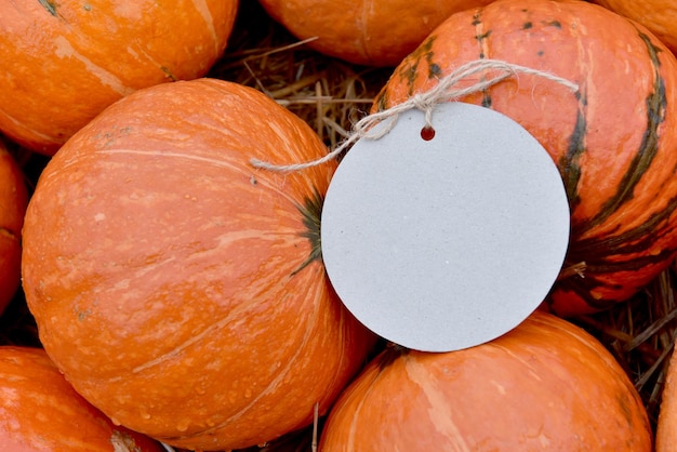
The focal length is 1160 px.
The physical width of the blank round tag at (x=445, y=228) comes out to 4.0 inches.
The knotted twine at (x=425, y=105) lies at roughly 18.2 inches from the camera.
The span of the knotted twine at (x=425, y=105) along its longest direction is 5.1 inches.
